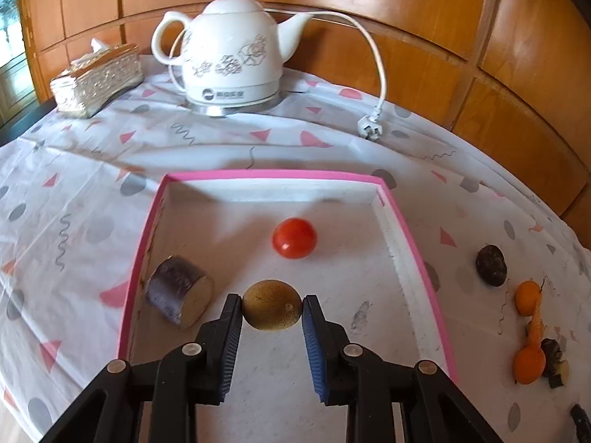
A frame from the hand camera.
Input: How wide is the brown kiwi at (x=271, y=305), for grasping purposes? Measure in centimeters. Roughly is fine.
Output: 3
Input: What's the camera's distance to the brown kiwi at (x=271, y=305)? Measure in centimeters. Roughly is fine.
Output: 10
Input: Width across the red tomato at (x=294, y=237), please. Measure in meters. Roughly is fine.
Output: 0.03
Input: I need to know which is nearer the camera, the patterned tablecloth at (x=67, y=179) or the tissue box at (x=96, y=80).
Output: patterned tablecloth
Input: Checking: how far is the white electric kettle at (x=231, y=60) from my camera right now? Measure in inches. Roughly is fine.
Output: 10
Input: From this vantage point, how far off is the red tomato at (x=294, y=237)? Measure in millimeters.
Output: 162
